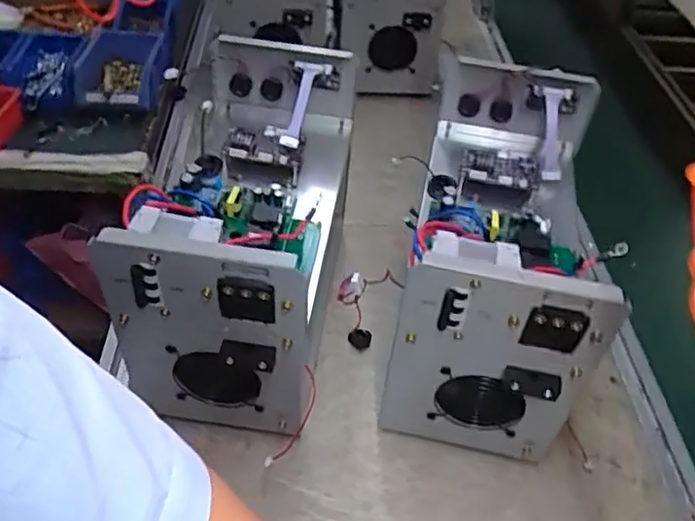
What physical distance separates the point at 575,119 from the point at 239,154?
409mm

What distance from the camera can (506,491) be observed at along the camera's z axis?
26.03 inches

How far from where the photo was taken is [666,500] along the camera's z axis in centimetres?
67.2

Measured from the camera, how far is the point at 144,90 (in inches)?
40.38

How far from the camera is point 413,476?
0.69 metres

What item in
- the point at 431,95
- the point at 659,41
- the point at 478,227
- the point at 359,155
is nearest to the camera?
the point at 478,227

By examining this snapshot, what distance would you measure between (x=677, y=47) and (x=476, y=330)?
1.35 metres

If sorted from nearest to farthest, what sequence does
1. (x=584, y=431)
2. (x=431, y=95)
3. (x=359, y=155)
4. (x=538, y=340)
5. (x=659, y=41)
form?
(x=538, y=340) → (x=584, y=431) → (x=359, y=155) → (x=431, y=95) → (x=659, y=41)

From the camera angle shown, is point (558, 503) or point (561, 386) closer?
point (561, 386)

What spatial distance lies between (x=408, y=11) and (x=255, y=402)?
0.74 m

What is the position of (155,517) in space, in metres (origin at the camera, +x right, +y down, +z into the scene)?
(-0.073, 0.097, 0.236)

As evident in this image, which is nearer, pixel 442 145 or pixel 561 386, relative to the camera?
pixel 561 386

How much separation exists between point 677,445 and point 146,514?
0.71m

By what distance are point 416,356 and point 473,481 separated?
182 mm

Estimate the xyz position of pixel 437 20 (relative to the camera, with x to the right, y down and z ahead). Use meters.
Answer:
(0.152, -0.403, 1.048)

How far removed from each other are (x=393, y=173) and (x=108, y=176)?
0.45 metres

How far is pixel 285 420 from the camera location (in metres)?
0.66

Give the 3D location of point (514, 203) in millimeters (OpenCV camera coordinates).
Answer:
(198, -67, 739)

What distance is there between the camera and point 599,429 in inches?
28.29

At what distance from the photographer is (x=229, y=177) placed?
0.74m

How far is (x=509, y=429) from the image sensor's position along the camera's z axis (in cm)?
63.8

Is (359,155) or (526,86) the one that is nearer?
(526,86)

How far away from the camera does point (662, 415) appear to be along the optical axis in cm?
76.0
